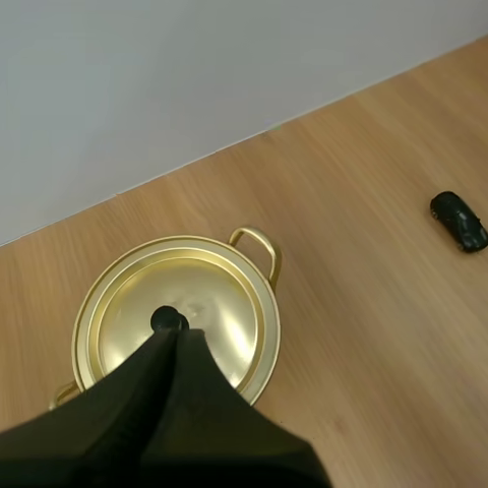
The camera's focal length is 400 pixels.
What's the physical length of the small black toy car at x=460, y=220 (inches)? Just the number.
2.7

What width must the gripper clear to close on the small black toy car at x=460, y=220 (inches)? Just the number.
1.1

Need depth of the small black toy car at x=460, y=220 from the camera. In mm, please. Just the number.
382

